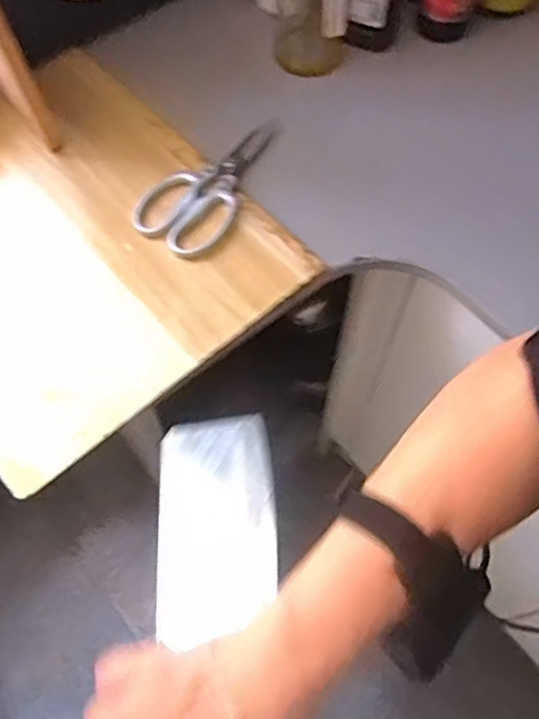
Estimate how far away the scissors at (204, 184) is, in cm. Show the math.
Edge pixels: (132, 215), (277, 134)
Physical size across the view ≈ 18.4 cm
Apparent size = √((277 - 132)² + (215 - 134)²) = 166 px
Focal length ≈ 660 px
Depth = focal length × physical size / apparent size = 660 × 18.4 / 166 = 73.2 cm
